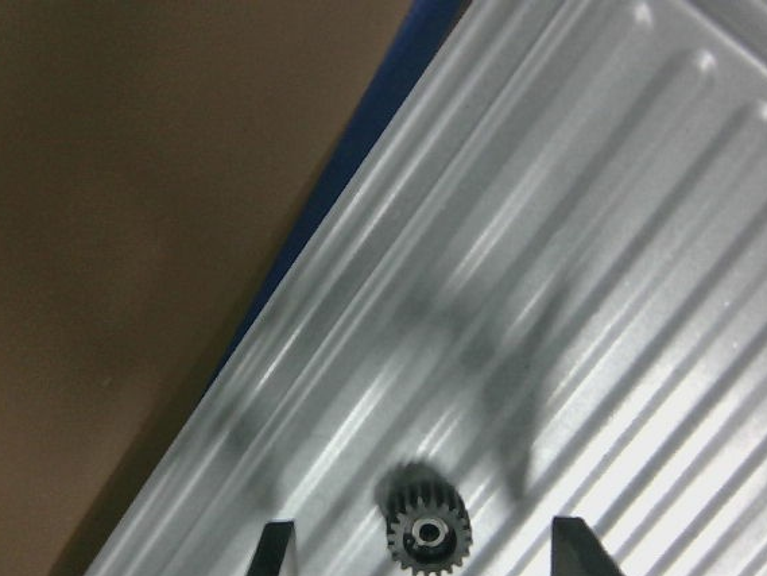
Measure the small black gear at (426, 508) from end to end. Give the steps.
Physical span ≈ 2.5 cm
Edges: (422, 471), (433, 572)
Span in pixels = √((433 - 422)² + (572 - 471)²) = 102 px
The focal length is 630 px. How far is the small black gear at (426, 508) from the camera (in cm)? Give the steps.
Distance from the camera = focal length × physical span / span in pixels = 630 × 2.5 / 102 = 15.4 cm
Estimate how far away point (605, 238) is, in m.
0.15
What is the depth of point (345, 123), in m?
0.15
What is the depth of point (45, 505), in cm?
17.0
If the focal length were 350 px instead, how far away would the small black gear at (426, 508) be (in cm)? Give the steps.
Distance from the camera = focal length × physical span / span in pixels = 350 × 2.5 / 102 = 8.6 cm
